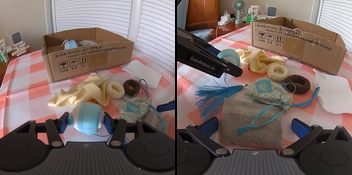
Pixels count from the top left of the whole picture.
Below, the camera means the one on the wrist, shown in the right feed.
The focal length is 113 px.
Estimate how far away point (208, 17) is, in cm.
71.1
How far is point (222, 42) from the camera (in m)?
0.34
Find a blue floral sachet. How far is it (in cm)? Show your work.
Position in the image: (268, 93)
Endpoints: (248, 84), (292, 101)
Span in pixels = sqrt((292 - 248)^2 + (101 - 84)^2) = 47 px
Physical span: about 7.4 cm
Distance = focal length * physical span / span in pixels = 113 * 7.4 / 47 = 17.8 cm
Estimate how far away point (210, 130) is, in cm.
10.6
